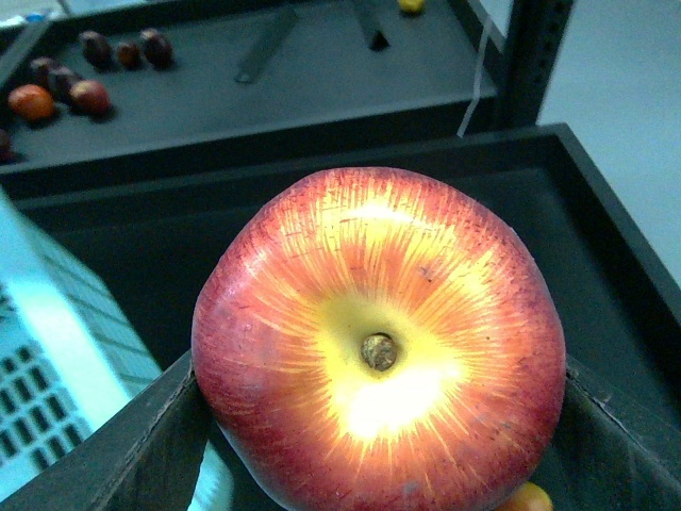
(1) What's the z-distance of point (315, 467) from the camera, in centimeters? Leave out the unit.
Solution: 7.1
(2) What's the z-distance of point (247, 227) from the camera, in centimeters? Leave out the unit.
Solution: 8.5
(3) What's the z-distance of point (160, 454) from the camera, in centimeters? Leave out the unit.
Solution: 7.0
(4) What's the z-distance of point (278, 245) from the camera, in centimeters? Leave out the unit.
Solution: 7.5
(5) What's the z-distance of point (254, 235) from the camera, in centimeters? Leave out the unit.
Solution: 7.9
(6) What's the z-distance of point (443, 210) from the camera, in centimeters? Leave out the unit.
Solution: 7.5
(7) What distance separates point (546, 332) from the camera, in centimeters? Leave out the unit.
Solution: 7.3
